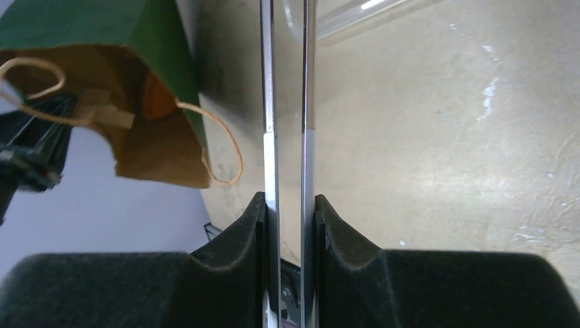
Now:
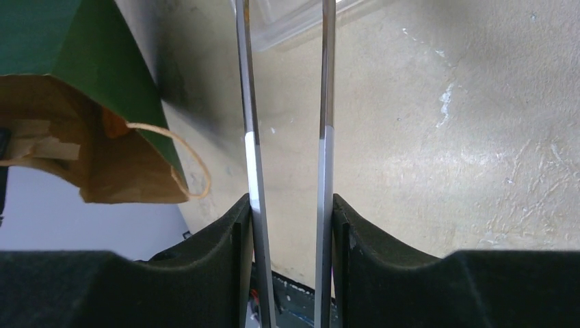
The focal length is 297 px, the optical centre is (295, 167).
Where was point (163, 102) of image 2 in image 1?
[200, 93]
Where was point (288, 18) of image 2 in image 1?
[335, 13]
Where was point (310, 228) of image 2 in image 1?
hidden
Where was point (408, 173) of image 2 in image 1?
[444, 166]
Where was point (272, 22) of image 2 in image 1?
[319, 17]
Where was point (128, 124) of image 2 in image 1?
[178, 103]
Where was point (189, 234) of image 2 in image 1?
[210, 226]
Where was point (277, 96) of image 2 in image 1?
[316, 89]
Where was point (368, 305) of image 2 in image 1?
on the gripper
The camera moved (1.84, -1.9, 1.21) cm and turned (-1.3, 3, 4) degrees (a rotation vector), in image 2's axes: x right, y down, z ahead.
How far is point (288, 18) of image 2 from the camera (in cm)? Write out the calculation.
Match in image 1: (335, 13)
Lens distortion: small
Corrected for the turn = (335, 13) rotated by (1.3, -3, -4) degrees = (309, 3)
Parallax in x = 309 - 288 = 21 px
Pixels from centre = 309 - 295 = 14 px
Depth = (focal length × move right - pixels from centre × move ahead) / parallax = (297 × 1.84 - 14 × 1.21) / 21 = (546.48 - 16.94) / 21 = 529.54 / 21 = 25.2 cm
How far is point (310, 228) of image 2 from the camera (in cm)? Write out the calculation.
Match in image 1: hidden, so can't triangulate
Depth by eye ≈ 35.7 cm
